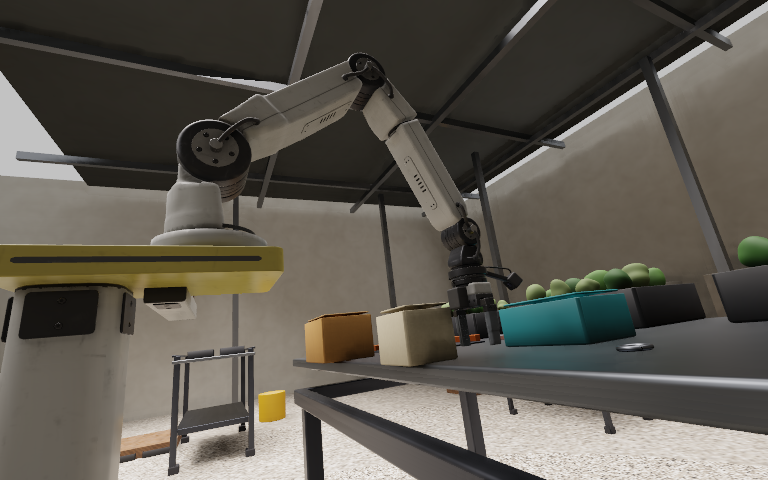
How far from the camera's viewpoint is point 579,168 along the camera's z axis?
6.797m

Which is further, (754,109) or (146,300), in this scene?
(754,109)

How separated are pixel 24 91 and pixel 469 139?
625.6 cm

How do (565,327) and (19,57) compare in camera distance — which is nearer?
(565,327)

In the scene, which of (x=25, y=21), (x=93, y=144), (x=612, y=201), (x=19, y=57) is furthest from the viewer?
(x=612, y=201)

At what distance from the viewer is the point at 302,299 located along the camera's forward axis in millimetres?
7705

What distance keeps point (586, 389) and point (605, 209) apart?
23.575 ft

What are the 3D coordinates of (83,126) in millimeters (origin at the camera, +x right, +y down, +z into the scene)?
(-4203, -1587, 4820)

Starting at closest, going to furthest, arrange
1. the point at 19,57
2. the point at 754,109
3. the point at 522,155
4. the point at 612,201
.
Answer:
the point at 19,57 < the point at 754,109 < the point at 612,201 < the point at 522,155

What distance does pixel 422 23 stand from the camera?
382.6cm

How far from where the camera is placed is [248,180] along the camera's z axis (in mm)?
6872

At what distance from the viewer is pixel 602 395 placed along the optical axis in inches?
11.97

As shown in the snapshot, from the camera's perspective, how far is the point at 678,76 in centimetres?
534.5

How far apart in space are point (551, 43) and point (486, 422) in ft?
14.676

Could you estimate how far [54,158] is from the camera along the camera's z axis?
5.243 m

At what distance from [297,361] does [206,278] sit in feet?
3.883

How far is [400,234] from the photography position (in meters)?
9.296

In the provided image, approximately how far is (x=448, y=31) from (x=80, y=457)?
4.598 m

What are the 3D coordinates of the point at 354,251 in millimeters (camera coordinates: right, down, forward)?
(-734, 286, 8581)

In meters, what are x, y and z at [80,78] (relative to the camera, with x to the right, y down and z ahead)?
(-3.545, -1.886, 4.026)

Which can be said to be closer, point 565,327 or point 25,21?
point 565,327

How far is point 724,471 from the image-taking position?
186.2 cm

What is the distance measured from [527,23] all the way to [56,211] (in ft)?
26.838
